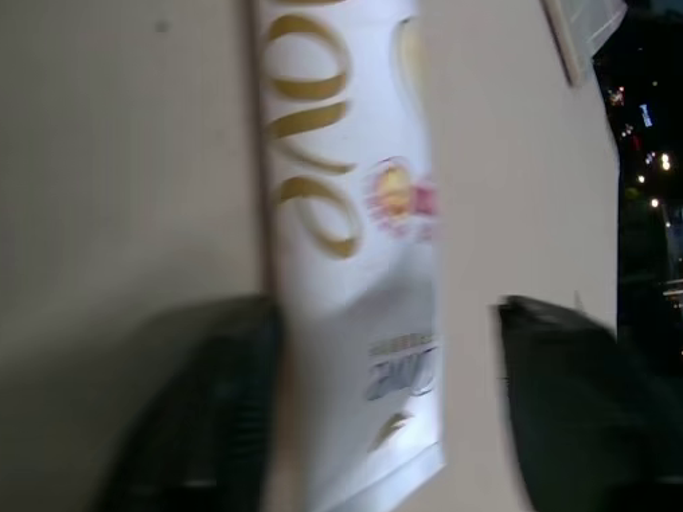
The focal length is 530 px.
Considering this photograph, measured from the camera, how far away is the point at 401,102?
0.382 feet

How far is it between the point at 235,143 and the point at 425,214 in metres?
0.045

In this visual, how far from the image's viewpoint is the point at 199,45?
0.095 m

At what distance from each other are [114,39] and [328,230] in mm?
48

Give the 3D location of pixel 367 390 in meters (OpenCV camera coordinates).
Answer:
(0.005, 0.027, 0.106)

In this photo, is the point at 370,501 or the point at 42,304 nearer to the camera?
the point at 42,304

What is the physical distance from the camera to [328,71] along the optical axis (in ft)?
0.342

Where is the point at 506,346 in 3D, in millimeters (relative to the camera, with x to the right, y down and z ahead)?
(29, 16, 93)

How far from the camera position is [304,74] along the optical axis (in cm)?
10.2

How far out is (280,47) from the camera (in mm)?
102

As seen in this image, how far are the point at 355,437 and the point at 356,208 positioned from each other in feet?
0.148

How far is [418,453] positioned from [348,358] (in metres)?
0.036

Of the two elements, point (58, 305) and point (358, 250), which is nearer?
point (58, 305)

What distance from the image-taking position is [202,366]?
0.074 m

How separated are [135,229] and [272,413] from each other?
0.037 metres

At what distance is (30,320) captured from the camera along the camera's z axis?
0.068 m

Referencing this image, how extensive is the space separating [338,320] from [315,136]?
0.117ft

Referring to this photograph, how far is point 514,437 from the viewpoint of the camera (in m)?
0.088

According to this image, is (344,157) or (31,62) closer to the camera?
(31,62)

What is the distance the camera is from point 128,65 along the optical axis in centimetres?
8.4

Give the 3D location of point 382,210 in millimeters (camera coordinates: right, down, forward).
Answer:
(8, -9, 108)
